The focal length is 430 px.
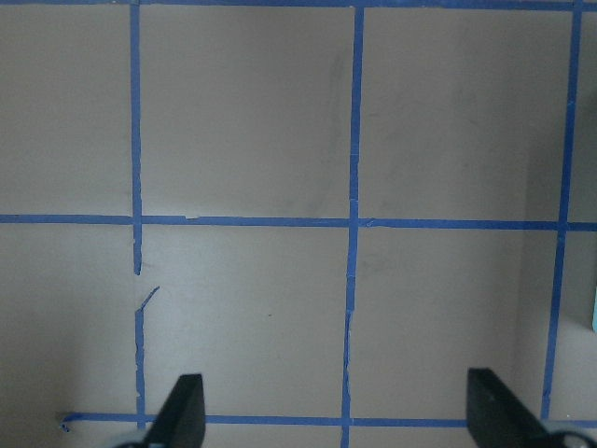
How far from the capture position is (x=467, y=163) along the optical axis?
0.487 meters

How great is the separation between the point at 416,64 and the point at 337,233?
207mm

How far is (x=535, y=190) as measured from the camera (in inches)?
19.30

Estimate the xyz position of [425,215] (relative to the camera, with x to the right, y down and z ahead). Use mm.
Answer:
(139, -7, 494)

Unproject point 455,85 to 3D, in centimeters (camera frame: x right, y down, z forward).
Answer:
(16.8, -15.0, 47.8)

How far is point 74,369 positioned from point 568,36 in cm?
68.4

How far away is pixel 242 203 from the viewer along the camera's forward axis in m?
0.493

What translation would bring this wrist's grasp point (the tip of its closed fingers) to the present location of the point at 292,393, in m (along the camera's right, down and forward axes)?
(-0.025, 0.147, 0.359)

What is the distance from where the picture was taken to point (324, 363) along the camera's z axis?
51.4cm

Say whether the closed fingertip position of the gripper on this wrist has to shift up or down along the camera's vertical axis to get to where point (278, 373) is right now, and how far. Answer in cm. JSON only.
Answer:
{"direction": "down", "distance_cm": 12.3}

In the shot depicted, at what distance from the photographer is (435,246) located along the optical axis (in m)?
0.498

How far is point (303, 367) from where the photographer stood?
0.514 metres

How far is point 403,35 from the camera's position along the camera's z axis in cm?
47.2

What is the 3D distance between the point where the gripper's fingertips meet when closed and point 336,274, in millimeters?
343

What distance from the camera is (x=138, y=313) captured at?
507 millimetres

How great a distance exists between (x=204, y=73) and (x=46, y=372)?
40.1cm

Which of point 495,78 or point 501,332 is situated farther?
point 501,332

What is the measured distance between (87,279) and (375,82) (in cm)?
40.0

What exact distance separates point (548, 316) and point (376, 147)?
28.6cm

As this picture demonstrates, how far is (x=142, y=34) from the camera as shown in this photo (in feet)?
1.547

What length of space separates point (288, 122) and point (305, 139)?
2.6 centimetres

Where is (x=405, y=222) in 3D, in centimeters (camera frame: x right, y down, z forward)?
(11.6, 0.2, 49.5)

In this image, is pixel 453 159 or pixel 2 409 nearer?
pixel 453 159

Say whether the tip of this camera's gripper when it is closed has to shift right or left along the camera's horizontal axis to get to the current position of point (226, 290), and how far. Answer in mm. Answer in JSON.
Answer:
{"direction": "left", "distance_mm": 102}
